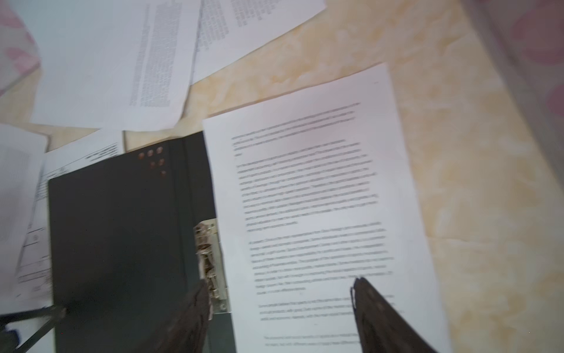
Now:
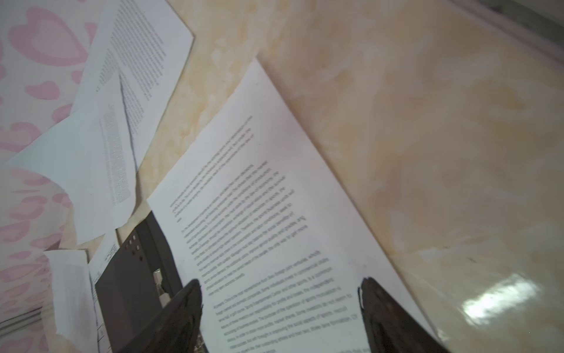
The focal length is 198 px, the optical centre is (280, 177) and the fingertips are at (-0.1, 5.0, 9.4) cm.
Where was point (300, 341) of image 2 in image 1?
[333, 284]
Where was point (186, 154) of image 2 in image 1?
[273, 101]
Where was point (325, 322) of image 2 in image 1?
[363, 273]
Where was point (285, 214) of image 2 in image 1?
[361, 187]
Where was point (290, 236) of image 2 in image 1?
[359, 205]
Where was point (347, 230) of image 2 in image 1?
[407, 214]
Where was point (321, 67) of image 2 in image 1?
[430, 97]
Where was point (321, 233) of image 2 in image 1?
[387, 210]
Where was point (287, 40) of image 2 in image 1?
[413, 64]
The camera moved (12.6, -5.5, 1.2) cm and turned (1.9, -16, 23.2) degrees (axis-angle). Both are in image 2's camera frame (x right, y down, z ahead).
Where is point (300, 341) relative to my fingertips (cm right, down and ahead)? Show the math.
In image 1: (333, 284)
Lens distortion: small
With the camera's turn undone = (333, 284) rotated by (-1.9, 16, -23.2) degrees = (448, 263)
Shift in x = 448 - 300 = 148 px
Pixels from centre = 448 - 280 = 168 px
Depth = (focal length * move right - pixels from centre * move ahead) / shift = (198 * 12.6 - 168 * 1.2) / 148 = (2494.8 - 201.6) / 148 = 2293.2 / 148 = 15.5 cm
Right of the camera: about 1.6 cm
Down from the camera: about 12.1 cm
From the fingertips = (right, down, depth) - fingertips = (1.6, 12.1, 15.5) - (-0.1, 5.0, 9.4) = (1.7, 7.1, 6.1) cm
Would the fingertips close on that exact spot? no
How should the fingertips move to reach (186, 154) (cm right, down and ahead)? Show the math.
In image 1: (273, 101)
Lens distortion: small
With the camera's turn undone = (273, 101) rotated by (-1.9, 16, -23.2) degrees = (299, 106)
Shift in x = 299 - 186 = 113 px
Pixels from centre = 299 - 280 = 19 px
Depth = (focal length * move right - pixels from centre * move ahead) / shift = (198 * 12.6 - 19 * 1.2) / 113 = (2494.8 - 22.8) / 113 = 2472 / 113 = 21.9 cm
Right of the camera = (x - centre x) * depth / focal length = (186 - 280) * 21.9 / 198 = -10.4 cm
Down from the camera = (y - centre y) * depth / focal length = (154 - 177) * 21.9 / 198 = -2.5 cm
From the fingertips = (right, down, depth) - fingertips = (-10.4, -2.5, 21.9) - (-0.1, 5.0, 9.4) = (-10.3, -7.5, 12.5) cm
Would the fingertips close on that exact spot? no
